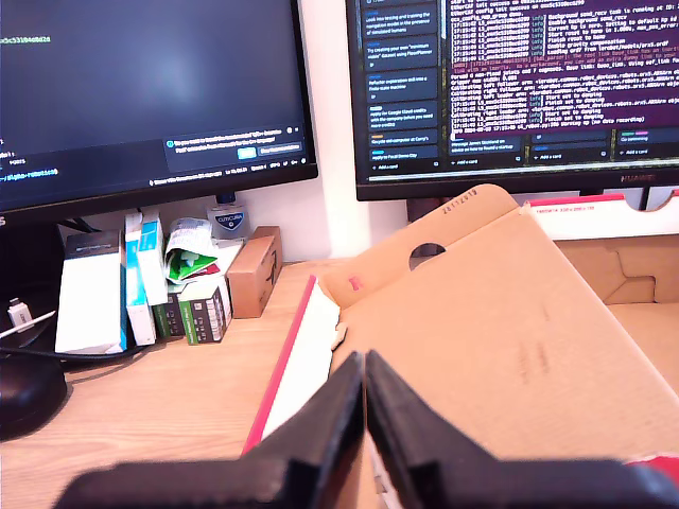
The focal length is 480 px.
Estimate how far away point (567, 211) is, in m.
0.44
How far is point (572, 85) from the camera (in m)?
0.46
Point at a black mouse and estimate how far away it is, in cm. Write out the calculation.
Pixel: (27, 397)
Opposite edges: (35, 355), (35, 431)
Apparent size = 431 − 355 = 76 px
Actual size ≈ 6.6 cm
Distance = focal length × actual size ÷ apparent size = 480 × 6.6 ÷ 76 = 41.7 cm
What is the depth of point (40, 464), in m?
0.36
